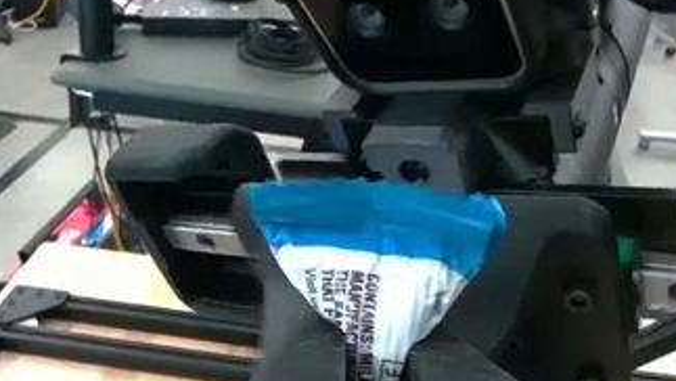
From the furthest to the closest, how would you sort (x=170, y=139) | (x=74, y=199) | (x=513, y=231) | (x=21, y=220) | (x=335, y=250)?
(x=74, y=199) > (x=21, y=220) > (x=170, y=139) > (x=513, y=231) > (x=335, y=250)

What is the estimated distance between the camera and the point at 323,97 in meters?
0.91

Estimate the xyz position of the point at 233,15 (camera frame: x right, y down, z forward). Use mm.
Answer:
(-172, -284, 1110)

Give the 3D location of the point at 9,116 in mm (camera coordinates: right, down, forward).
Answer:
(-1532, -346, 3090)

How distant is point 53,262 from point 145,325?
0.17 meters

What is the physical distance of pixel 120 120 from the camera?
40.67 inches

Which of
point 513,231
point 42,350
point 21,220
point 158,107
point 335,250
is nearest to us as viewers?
point 335,250

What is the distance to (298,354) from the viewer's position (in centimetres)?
8.5

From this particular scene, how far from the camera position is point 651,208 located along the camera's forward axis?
0.13 m

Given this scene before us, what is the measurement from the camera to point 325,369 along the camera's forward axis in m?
0.08

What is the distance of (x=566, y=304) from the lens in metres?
0.12

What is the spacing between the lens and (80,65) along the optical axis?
0.95m

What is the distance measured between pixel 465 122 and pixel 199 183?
0.235 ft

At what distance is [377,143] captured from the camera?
0.509ft

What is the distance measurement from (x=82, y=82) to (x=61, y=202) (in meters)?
1.74

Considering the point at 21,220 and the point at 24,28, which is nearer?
the point at 21,220

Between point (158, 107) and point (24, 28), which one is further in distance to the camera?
point (24, 28)

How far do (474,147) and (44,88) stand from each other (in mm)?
3658

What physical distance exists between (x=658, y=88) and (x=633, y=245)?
3960 mm

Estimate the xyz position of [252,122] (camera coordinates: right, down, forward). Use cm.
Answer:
(-11.5, -9.0, 90.2)

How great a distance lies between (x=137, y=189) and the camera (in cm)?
17.9

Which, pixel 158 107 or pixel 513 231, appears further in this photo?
pixel 158 107

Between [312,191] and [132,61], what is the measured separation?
95.4 cm
